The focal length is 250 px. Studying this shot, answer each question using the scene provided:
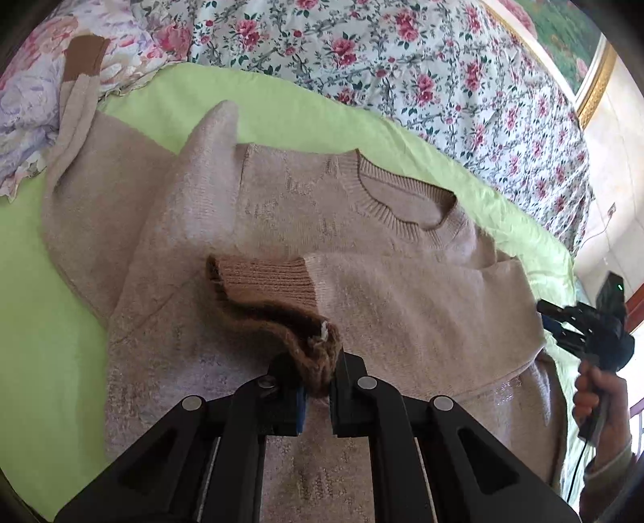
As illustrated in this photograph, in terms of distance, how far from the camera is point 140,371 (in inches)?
3.94

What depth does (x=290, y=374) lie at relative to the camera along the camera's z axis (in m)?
0.08

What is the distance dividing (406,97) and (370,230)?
0.871ft

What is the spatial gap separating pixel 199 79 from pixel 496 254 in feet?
1.69

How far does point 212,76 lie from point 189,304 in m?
0.32

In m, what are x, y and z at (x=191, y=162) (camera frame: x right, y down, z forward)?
(-0.094, -0.080, 0.154)

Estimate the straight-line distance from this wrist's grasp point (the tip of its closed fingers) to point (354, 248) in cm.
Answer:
10.2

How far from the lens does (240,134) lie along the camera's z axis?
23.1cm

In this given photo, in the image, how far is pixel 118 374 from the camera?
94 millimetres

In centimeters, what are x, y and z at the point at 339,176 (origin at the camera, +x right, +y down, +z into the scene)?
(2.1, -9.8, 24.6)

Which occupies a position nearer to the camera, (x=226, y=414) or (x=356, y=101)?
(x=226, y=414)

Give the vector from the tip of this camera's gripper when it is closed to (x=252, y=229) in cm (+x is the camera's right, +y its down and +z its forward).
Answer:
(-5.0, -6.6, 5.0)

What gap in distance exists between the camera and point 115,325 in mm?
106

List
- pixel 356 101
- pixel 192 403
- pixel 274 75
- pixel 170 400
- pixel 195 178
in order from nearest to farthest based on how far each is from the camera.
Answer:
pixel 192 403, pixel 170 400, pixel 195 178, pixel 274 75, pixel 356 101

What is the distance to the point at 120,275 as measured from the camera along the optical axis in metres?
0.13

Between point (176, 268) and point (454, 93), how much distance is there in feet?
1.50

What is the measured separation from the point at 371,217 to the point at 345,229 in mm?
40

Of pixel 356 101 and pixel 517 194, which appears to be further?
pixel 517 194

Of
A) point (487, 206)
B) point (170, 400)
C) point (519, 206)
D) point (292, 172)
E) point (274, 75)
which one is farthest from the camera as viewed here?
point (519, 206)

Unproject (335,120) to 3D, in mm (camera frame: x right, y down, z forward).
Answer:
(23, -206, 295)

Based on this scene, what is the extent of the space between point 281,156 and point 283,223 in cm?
7.5

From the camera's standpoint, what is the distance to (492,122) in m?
0.33

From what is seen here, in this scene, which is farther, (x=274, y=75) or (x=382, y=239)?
(x=274, y=75)

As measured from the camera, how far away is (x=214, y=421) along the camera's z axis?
6.1 centimetres

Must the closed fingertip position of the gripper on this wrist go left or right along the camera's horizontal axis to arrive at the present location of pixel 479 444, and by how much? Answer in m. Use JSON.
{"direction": "right", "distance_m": 0.044}

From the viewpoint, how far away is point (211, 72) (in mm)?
247

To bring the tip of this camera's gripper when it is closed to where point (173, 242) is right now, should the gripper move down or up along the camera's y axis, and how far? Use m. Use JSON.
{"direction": "up", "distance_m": 0.052}
